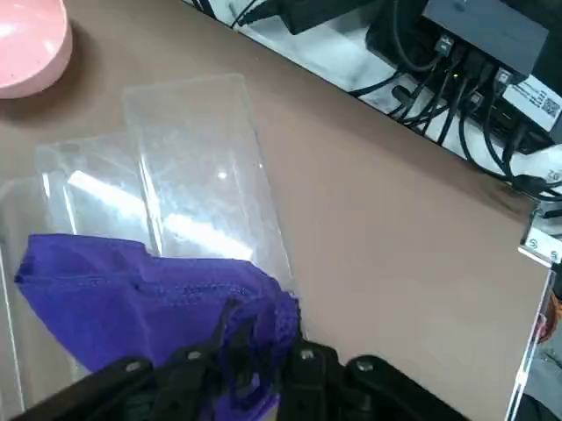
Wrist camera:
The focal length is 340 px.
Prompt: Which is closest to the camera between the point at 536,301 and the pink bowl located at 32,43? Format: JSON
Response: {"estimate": "pink bowl located at 32,43"}

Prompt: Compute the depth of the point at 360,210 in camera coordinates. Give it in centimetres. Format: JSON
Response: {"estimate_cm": 38.4}

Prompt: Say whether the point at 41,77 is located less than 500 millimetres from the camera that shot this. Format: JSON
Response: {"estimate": true}

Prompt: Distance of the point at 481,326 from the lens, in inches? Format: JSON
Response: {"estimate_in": 15.2}

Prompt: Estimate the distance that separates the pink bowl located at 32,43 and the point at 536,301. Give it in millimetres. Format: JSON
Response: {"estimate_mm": 631}

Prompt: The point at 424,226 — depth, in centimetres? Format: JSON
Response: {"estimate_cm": 39.4}

